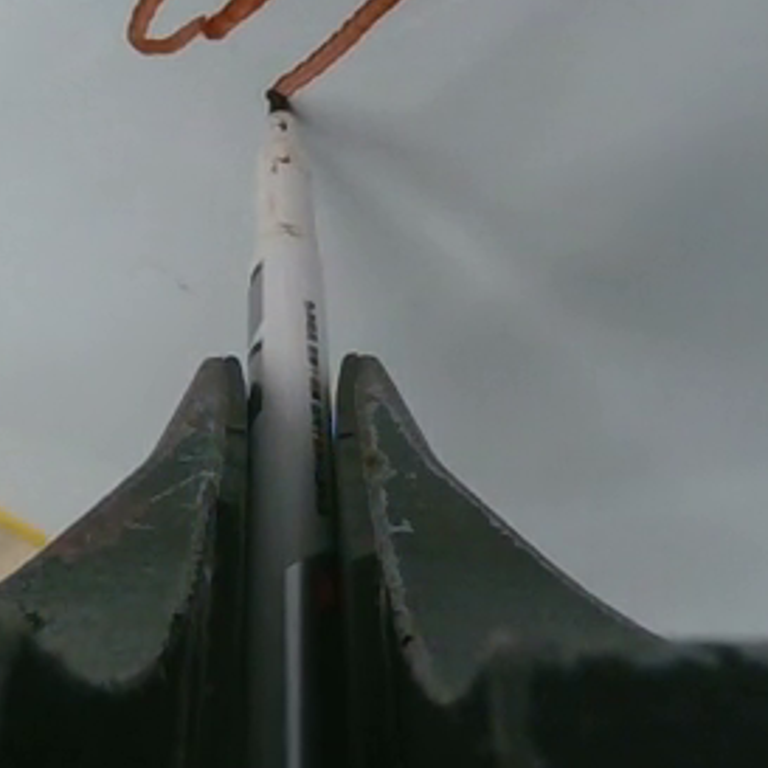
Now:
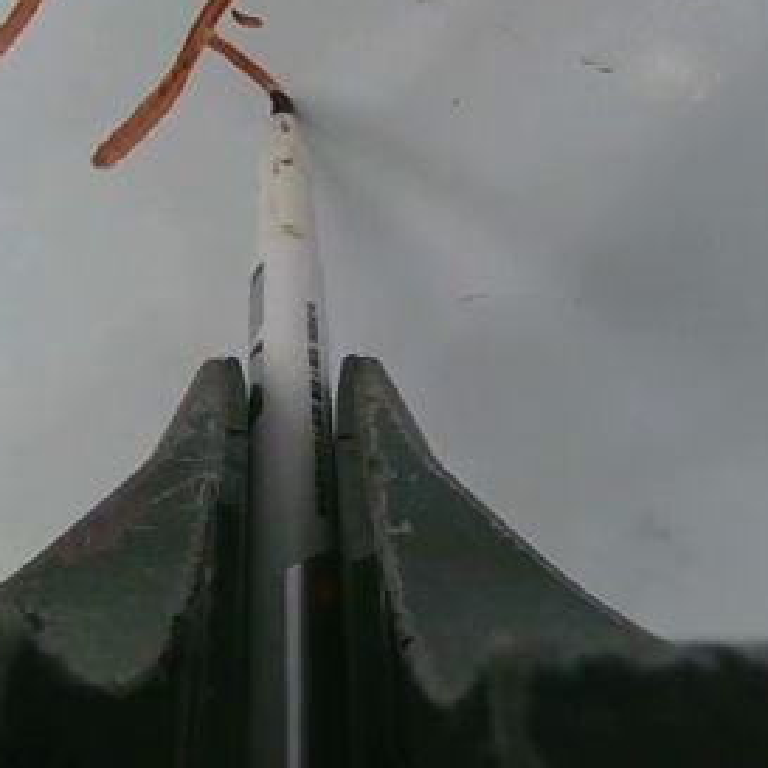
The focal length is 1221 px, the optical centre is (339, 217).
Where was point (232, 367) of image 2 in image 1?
on the gripper
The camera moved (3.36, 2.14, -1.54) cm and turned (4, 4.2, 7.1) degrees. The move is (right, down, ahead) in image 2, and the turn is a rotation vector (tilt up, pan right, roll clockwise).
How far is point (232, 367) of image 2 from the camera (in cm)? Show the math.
In image 1: it moves with the camera, so can't triangulate
Estimated depth: about 13.7 cm
